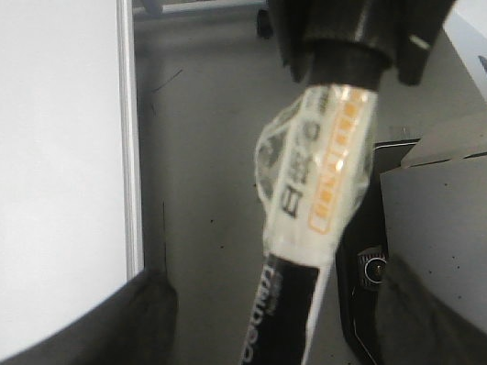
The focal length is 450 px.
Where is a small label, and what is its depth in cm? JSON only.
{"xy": [277, 330], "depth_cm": 9.8}
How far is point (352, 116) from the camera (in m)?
0.10
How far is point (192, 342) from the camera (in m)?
1.05
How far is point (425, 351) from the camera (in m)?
0.09
